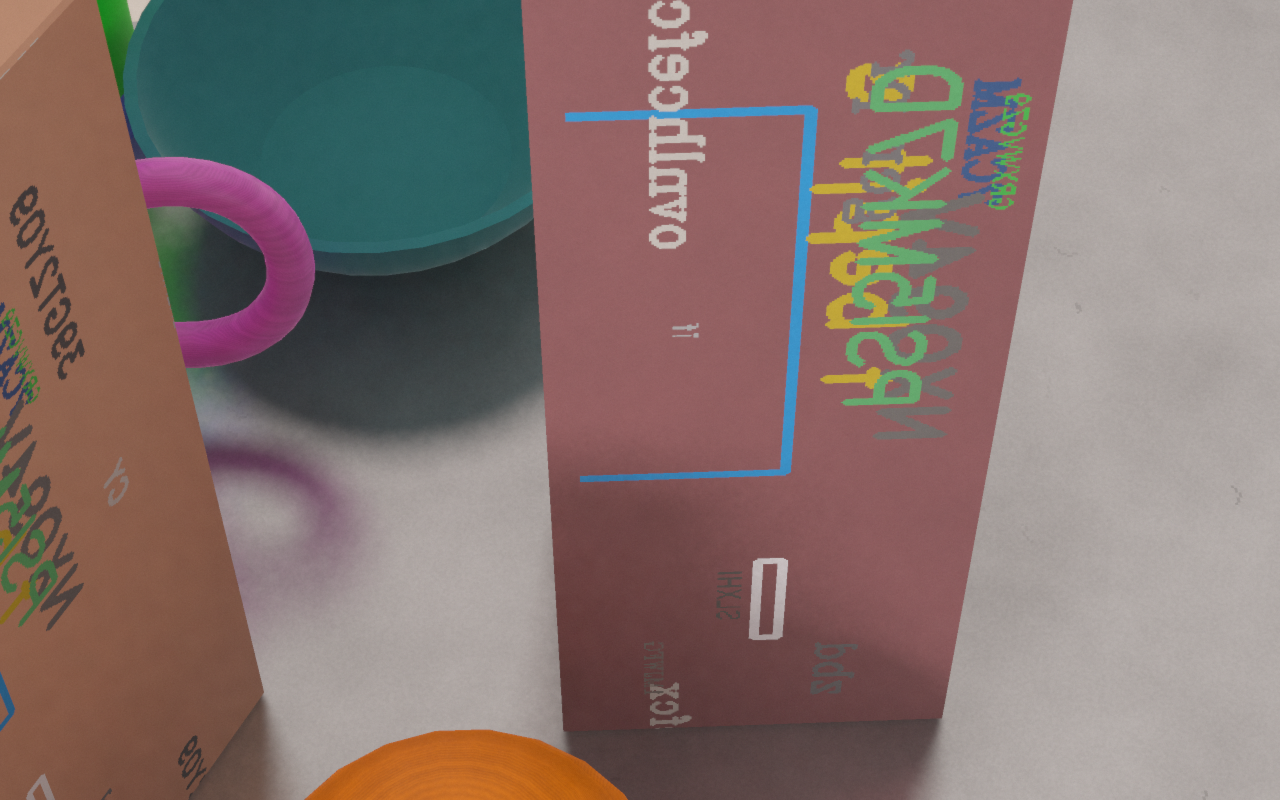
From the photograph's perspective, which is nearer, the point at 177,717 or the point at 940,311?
the point at 940,311

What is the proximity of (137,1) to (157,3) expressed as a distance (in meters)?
1.183

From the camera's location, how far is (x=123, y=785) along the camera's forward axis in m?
0.481

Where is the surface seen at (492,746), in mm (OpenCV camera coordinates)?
(-26, 60, 447)

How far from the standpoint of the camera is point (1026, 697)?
526mm

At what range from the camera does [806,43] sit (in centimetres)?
36.4

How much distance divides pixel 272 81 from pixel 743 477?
21.7cm

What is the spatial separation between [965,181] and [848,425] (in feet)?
0.209

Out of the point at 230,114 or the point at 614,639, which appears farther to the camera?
the point at 230,114

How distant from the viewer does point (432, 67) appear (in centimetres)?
62.5

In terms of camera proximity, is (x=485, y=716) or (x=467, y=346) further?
(x=467, y=346)

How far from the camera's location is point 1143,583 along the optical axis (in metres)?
0.542

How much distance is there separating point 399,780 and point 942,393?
0.113 m

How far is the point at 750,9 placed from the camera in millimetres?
358

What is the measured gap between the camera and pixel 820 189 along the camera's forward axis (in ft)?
1.277

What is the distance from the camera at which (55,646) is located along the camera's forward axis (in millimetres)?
434

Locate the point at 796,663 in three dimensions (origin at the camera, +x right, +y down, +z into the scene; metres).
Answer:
(0.031, 0.051, 0.502)

